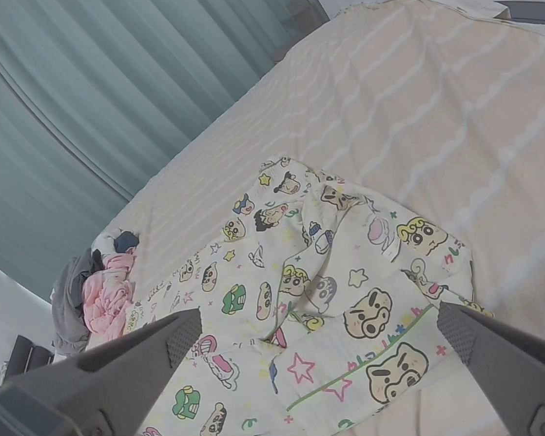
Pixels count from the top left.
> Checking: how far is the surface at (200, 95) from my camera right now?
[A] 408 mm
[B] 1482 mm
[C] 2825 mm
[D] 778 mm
[B]
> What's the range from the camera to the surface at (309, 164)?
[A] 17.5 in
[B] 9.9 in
[A]
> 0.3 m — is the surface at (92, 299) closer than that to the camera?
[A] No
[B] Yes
[A]
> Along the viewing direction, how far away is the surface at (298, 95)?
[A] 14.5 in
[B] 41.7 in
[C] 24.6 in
[C]
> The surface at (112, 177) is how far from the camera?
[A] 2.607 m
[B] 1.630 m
[B]
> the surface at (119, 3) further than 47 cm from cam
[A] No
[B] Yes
[B]
